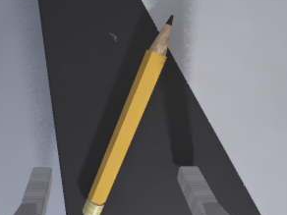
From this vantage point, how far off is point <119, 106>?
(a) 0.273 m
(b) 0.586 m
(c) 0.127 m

(c) 0.127 m

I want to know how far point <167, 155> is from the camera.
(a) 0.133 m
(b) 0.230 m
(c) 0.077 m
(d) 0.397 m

(a) 0.133 m

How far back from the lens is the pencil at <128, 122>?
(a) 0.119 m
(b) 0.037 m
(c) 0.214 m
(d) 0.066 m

(a) 0.119 m

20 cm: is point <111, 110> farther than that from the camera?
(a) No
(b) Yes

(a) No

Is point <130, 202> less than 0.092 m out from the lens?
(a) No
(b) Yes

(a) No

